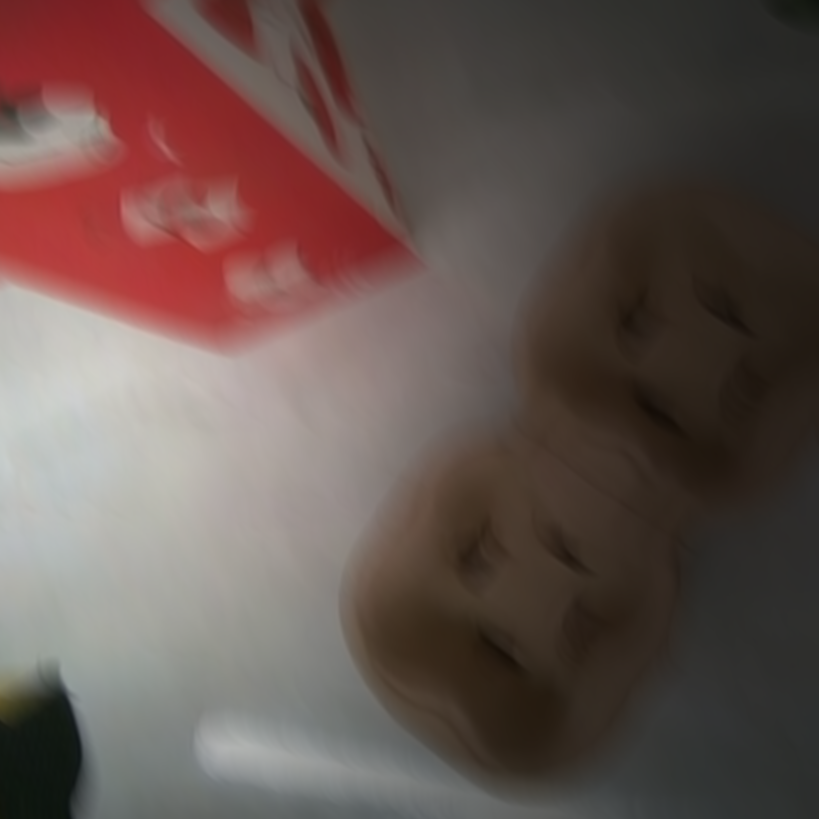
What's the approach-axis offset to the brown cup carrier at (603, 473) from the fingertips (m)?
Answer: The brown cup carrier at (603, 473) is 0.193 metres ahead.
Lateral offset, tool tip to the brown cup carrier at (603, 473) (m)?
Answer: Should be 0.028 metres to the right.
